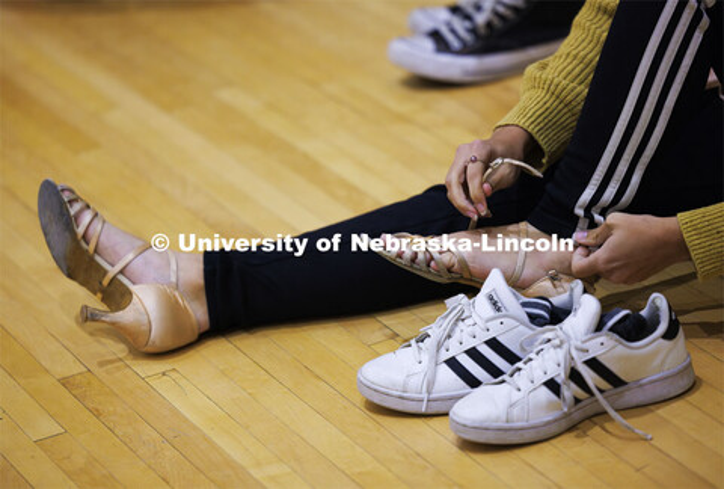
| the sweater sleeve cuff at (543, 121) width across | 0.07 m |
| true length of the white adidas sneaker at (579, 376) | 0.25 m |
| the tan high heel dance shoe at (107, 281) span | 0.23 m |
